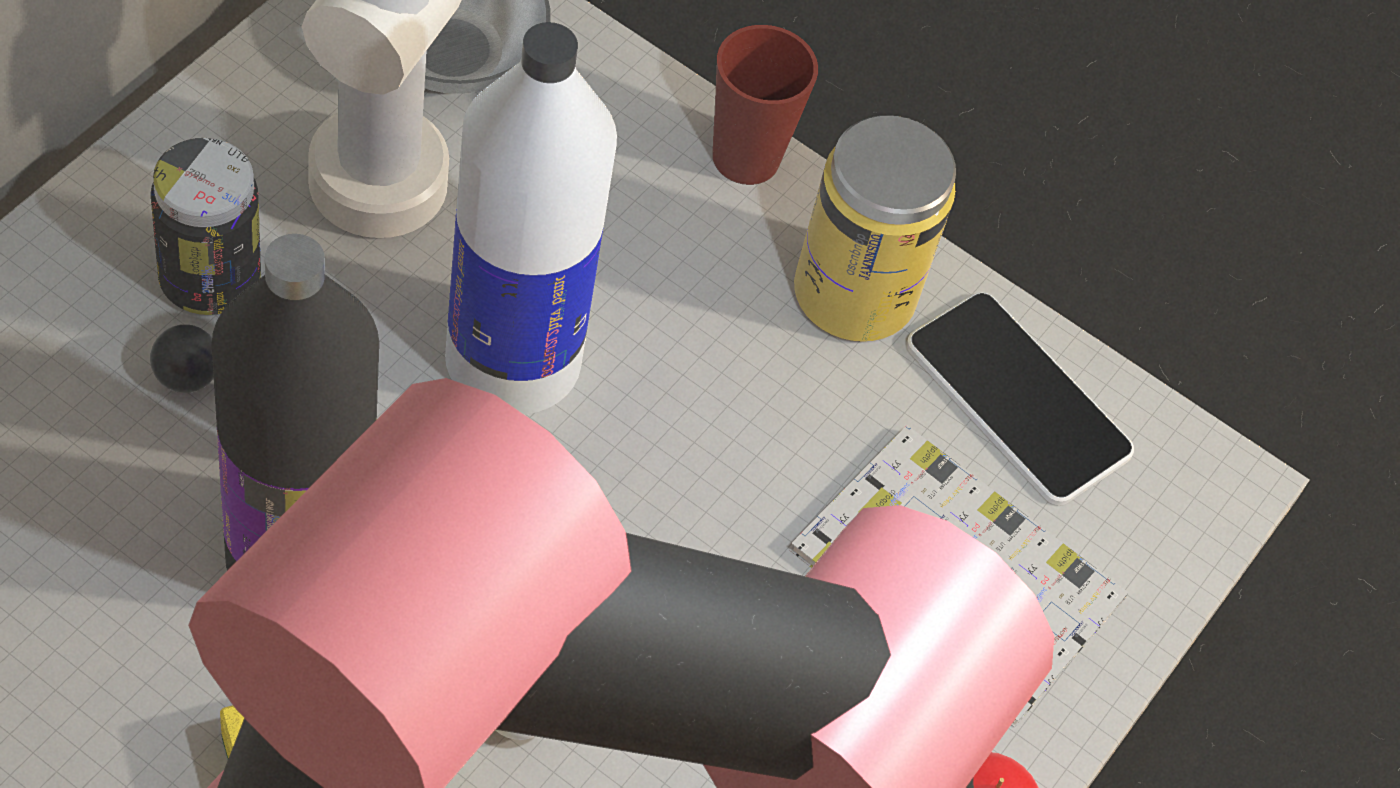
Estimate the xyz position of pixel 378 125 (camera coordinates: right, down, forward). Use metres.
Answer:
(-0.203, -0.170, 1.592)

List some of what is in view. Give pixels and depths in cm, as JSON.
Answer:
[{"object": "jar", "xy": [205, 224], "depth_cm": 153.2}, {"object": "ball", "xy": [183, 358], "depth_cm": 155.0}]

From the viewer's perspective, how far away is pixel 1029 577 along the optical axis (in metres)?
1.577

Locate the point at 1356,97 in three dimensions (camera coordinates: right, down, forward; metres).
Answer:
(0.733, -0.331, 2.817)

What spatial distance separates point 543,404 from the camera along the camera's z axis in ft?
5.260

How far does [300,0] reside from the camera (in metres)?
1.765

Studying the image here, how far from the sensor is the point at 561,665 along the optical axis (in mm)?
914

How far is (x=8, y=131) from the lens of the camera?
1.638 metres

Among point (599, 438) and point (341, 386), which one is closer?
point (341, 386)

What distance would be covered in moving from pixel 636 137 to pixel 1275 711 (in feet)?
3.264

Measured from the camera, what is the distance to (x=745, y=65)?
169.7 centimetres

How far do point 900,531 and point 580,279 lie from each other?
0.481 meters

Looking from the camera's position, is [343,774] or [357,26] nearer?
[343,774]

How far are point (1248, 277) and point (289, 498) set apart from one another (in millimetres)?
1516

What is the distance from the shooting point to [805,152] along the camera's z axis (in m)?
1.749

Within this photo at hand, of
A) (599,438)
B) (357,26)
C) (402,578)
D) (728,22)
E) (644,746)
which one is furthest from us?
(728,22)

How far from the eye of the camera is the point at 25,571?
4.929 feet

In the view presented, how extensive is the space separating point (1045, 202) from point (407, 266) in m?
1.173
